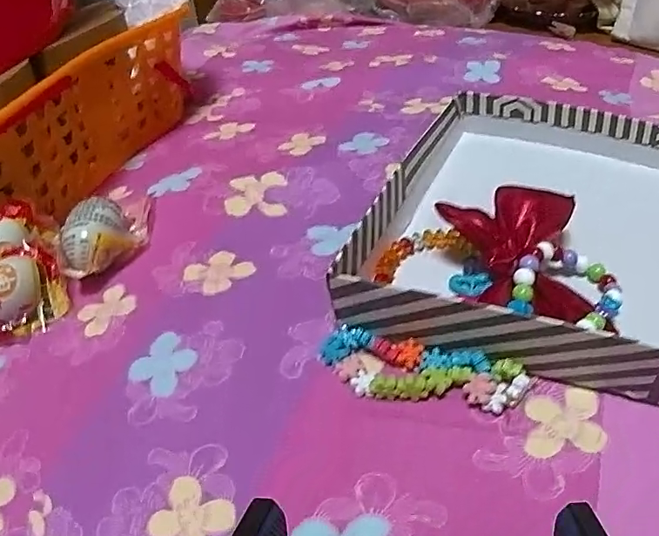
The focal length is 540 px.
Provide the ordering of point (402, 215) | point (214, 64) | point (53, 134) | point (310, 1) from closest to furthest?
point (402, 215), point (53, 134), point (214, 64), point (310, 1)

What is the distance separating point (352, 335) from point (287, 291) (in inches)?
2.31

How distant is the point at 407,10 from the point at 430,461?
80.0 cm

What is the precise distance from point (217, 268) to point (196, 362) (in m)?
0.075

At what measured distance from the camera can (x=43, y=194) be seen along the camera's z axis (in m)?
0.379

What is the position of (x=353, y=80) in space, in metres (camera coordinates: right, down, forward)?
(0.020, -0.199, 0.544)

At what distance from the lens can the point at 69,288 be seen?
13.20 inches

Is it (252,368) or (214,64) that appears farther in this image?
(214,64)

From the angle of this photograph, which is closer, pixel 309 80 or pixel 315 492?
pixel 315 492

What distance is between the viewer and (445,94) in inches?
19.22

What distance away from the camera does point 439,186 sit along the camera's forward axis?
0.346m

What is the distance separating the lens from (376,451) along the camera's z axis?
204 mm

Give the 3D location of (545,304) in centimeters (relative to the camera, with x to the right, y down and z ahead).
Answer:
(9.7, 1.4, 23.0)

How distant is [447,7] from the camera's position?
764 mm

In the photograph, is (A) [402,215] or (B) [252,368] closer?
(B) [252,368]

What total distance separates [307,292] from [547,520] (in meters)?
0.169

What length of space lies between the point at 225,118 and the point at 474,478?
1.415ft

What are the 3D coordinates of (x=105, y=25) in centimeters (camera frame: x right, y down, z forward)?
(-20.0, -22.0, 41.1)

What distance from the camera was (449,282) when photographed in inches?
10.56

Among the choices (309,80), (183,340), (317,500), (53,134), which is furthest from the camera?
(309,80)

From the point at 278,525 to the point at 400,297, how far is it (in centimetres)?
13.0

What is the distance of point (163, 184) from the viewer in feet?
1.375

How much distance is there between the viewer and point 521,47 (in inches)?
24.21
